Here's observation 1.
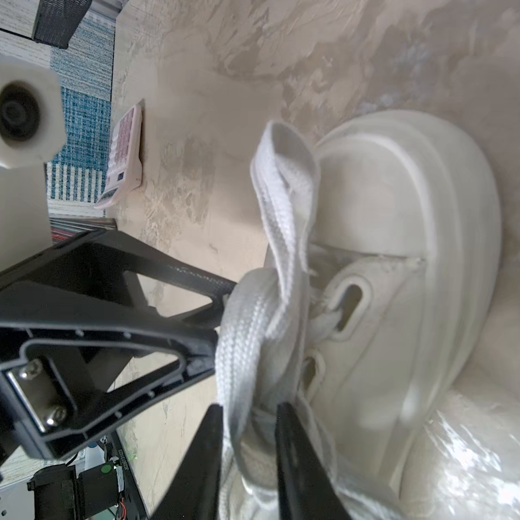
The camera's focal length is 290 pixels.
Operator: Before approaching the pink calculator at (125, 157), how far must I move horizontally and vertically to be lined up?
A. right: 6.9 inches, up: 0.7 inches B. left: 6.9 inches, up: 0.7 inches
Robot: B. left: 6.9 inches, up: 0.7 inches
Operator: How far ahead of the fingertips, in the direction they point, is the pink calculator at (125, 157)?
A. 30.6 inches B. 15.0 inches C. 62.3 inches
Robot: B. 15.0 inches
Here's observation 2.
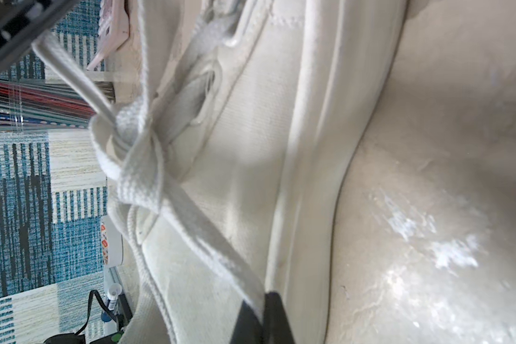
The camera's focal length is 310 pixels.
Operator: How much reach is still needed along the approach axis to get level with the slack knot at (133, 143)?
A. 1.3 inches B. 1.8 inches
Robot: A. 1.3 inches
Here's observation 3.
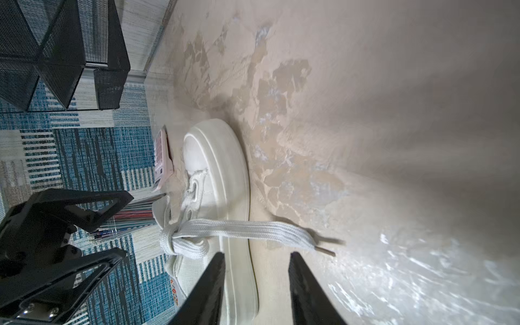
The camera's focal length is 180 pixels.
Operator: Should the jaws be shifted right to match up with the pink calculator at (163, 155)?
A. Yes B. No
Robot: B. No
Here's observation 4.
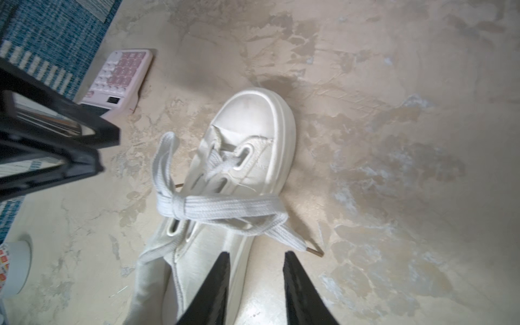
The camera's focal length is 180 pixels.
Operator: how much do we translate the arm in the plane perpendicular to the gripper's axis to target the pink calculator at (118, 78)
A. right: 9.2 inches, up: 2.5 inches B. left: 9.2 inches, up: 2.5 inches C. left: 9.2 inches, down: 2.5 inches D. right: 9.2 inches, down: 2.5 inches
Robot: B. left: 9.2 inches, up: 2.5 inches
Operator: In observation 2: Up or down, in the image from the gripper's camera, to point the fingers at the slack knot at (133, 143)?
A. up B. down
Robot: A. up
